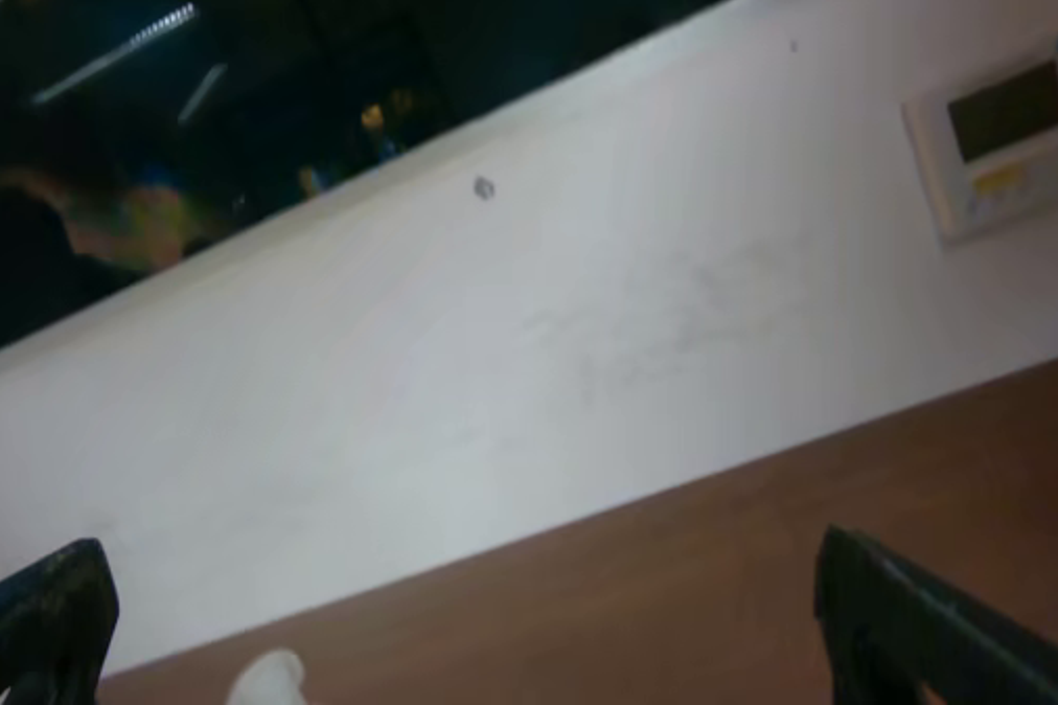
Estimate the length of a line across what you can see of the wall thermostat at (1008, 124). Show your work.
Actual span ≈ 12.0 cm
Edge pixels: (988, 69), (1039, 208)
Apparent span = √((1039 - 988)² + (208 - 69)²) = 148 px
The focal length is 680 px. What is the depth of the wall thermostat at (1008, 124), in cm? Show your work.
Depth = focal length · actual span / apparent span = 680 · 12.0 / 148 = 55.1 cm
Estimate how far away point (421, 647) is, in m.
0.59
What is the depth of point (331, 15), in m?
0.62
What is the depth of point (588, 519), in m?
0.66
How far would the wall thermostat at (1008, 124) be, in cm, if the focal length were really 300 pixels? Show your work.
Depth = focal length · actual span / apparent span = 300 · 12.0 / 148 = 24.3 cm
